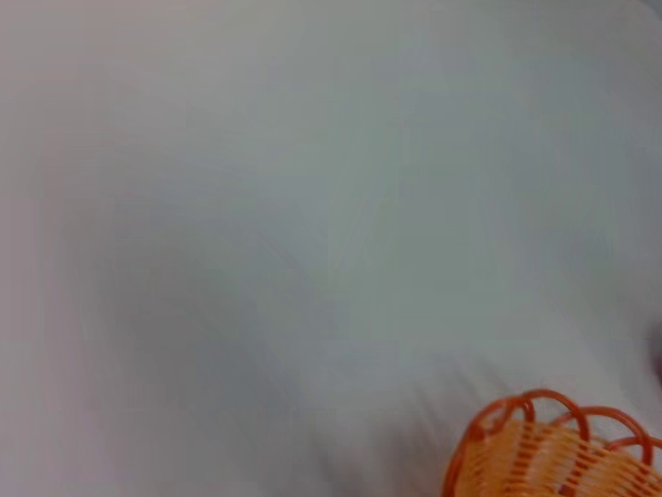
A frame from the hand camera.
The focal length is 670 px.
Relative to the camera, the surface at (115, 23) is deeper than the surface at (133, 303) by 86 mm.
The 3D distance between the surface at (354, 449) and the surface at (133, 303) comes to 101 mm.
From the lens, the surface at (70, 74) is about 303 mm away.
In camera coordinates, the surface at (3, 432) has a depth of 206 mm.
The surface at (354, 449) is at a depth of 259 mm.
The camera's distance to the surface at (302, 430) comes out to 254 mm.
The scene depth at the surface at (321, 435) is 256 mm.
